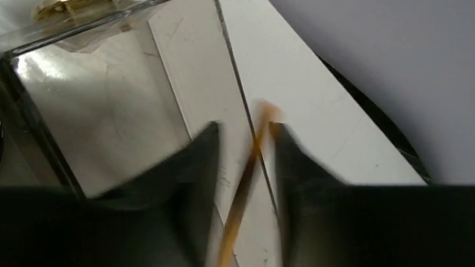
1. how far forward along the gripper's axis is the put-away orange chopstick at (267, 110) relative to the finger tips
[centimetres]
Around 7.6 cm
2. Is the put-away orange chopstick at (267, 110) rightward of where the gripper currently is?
Yes
